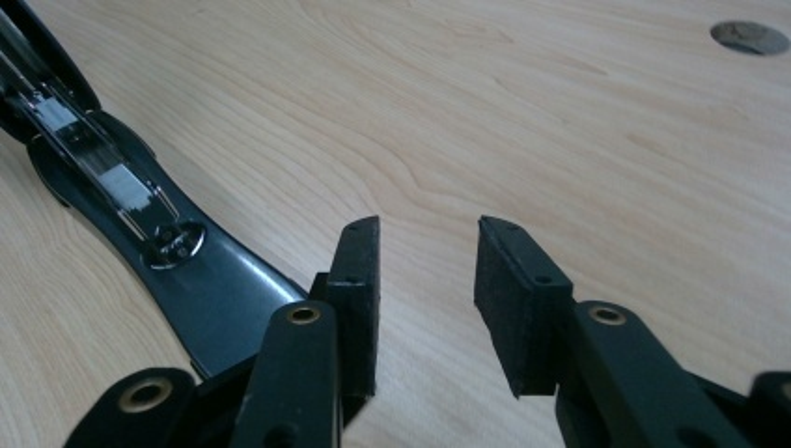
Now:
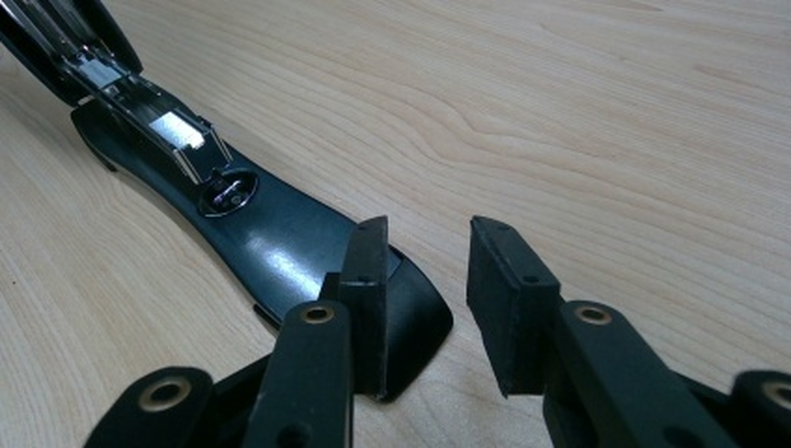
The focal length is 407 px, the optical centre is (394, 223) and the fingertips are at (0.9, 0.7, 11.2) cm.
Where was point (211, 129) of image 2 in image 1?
[157, 188]
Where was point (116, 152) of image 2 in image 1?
[69, 190]
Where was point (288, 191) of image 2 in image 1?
[234, 245]
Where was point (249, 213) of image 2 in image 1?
[194, 267]
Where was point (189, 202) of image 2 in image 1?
[136, 251]
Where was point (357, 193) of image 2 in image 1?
[302, 246]
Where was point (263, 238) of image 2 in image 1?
[207, 292]
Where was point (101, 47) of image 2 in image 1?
[58, 85]
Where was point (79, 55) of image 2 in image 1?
[36, 93]
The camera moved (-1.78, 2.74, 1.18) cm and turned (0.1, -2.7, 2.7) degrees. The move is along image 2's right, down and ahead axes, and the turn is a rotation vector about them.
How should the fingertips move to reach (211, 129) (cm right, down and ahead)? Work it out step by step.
Match in image 1: (157, 188)
Lens distortion: small
Corrected for the turn = (157, 188) rotated by (-0.1, 2.7, -2.7) degrees = (181, 200)
Parallax in y = 200 − 129 = 71 px
Pixels from centre = 200 − 223 = -23 px
Depth = (focal length × move down − pixels from centre × move ahead) ÷ parallax = (407 × 2.74 − (-23) × 1.18) ÷ 71 = (1115.18 − (-27.14)) ÷ 71 = 1142.32 ÷ 71 = 16.1 cm
Right of the camera = (x − centre x) × depth ÷ focal length = (211 − 394) × 16.1 ÷ 407 = -7.2 cm
Down from the camera = (y − centre y) × depth ÷ focal length = (129 − 223) × 16.1 ÷ 407 = -3.7 cm
Offset = (right, down, depth) − fingertips = (-7.2, -3.7, 16.1) − (0.9, 0.7, 11.2) = (-8.1, -4.4, 4.9) cm
Would the fingertips close on that exact spot? no
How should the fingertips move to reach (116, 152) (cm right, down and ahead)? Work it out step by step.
Match in image 1: (69, 190)
Lens distortion: small
Corrected for the turn = (69, 190) rotated by (-0.1, 2.7, -2.7) degrees = (98, 206)
Parallax in y = 206 − 152 = 54 px
Pixels from centre = 206 − 223 = -17 px
Depth = (focal length × move down − pixels from centre × move ahead) ÷ parallax = (407 × 2.74 − (-17) × 1.18) ÷ 54 = (1115.18 − (-20.06)) ÷ 54 = 1135.24 ÷ 54 = 21.0 cm
Right of the camera ≈ -14.5 cm
Down from the camera ≈ -3.7 cm
Offset = (right, down, depth) − fingertips = (-14.5, -3.7, 21.0) − (0.9, 0.7, 11.2) = (-15.4, -4.4, 9.8) cm
Would the fingertips close on that exact spot? no
